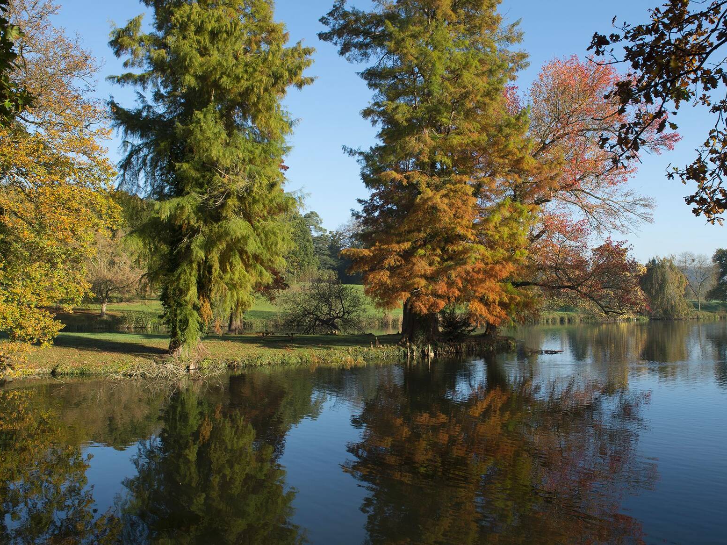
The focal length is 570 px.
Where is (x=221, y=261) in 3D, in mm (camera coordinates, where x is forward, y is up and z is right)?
(17478, 352, -4345)

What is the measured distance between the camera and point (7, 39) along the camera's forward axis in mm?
6021

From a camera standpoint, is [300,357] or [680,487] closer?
[680,487]

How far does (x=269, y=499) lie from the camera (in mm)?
7419

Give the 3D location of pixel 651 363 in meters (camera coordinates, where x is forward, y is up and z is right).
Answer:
(20.39, -3.33, 10.54)

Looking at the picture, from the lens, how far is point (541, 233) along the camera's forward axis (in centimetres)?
2408

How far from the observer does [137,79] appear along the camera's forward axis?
666 inches

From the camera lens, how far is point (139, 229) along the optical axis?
55.9 feet

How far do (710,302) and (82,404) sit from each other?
7778 cm

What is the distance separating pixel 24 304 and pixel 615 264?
20605 millimetres

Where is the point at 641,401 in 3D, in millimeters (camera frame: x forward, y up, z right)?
(13446, -3110, 6724)

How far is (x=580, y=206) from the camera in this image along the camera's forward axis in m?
24.0

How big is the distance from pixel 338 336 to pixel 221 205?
1087cm

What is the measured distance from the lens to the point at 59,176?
1469 centimetres

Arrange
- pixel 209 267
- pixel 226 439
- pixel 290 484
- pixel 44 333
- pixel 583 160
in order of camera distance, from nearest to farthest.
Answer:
pixel 290 484, pixel 226 439, pixel 44 333, pixel 209 267, pixel 583 160

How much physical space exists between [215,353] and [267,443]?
1033 centimetres

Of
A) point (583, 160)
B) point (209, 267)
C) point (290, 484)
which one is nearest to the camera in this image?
point (290, 484)

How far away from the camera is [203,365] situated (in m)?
17.7

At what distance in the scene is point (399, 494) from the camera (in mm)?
7426

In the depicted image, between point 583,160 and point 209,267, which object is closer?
point 209,267

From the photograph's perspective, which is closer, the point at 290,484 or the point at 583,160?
the point at 290,484

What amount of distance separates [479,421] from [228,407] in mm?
5570

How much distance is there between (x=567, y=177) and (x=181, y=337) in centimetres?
1626
